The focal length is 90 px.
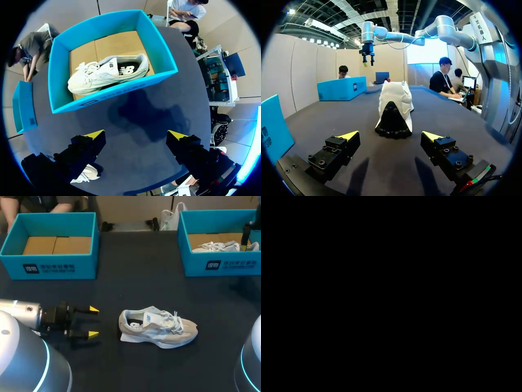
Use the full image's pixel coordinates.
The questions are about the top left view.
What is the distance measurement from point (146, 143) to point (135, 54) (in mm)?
379

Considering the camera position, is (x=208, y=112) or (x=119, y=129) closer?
(x=119, y=129)

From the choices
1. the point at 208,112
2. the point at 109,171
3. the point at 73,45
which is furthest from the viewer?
the point at 208,112

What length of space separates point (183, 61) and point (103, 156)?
1.961 ft

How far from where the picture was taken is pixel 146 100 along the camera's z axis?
13.09 inches

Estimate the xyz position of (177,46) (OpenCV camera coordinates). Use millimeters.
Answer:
(225, -294, 365)

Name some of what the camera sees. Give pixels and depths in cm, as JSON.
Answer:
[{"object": "white sneaker", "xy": [108, 73], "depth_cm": 19.9}]

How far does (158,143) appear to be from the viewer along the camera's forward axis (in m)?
0.34

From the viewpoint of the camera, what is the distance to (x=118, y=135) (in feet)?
1.03

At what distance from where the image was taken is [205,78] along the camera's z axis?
98.8cm

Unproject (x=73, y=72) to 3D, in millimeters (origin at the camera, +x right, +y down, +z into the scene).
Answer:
(-274, -122, 286)

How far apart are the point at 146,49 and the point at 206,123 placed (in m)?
0.53

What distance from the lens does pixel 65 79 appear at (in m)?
0.25

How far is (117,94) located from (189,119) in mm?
358

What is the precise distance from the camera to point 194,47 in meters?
1.10

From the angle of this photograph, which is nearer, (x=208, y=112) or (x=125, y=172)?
(x=125, y=172)

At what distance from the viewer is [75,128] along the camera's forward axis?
0.29 m

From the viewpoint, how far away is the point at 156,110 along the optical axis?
337 millimetres
